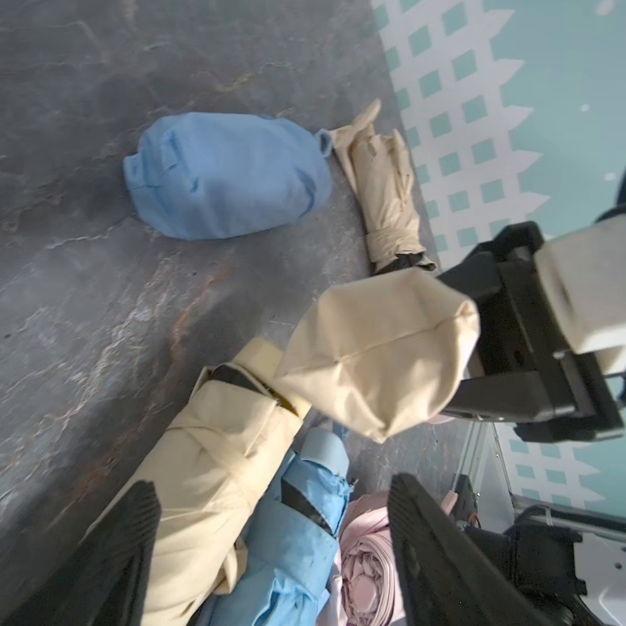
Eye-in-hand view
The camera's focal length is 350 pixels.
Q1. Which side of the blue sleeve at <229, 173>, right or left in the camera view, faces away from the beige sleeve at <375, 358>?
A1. Left.

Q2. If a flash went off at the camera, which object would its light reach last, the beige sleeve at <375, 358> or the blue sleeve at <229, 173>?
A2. The blue sleeve.

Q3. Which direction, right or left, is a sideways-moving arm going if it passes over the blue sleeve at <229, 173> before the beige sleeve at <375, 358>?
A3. Right.

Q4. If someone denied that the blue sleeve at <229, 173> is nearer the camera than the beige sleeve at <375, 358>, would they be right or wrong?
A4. Right.

